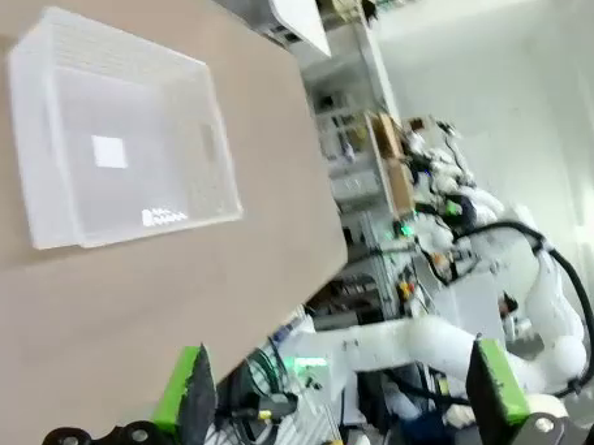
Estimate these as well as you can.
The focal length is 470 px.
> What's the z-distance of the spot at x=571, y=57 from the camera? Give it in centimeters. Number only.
362.5
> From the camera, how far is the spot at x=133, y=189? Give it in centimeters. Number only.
52.5
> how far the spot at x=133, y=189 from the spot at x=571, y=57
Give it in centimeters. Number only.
435.3
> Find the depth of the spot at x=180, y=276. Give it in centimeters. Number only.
57.5
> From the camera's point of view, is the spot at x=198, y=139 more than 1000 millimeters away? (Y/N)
N
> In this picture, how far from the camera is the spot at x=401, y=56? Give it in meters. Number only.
4.246
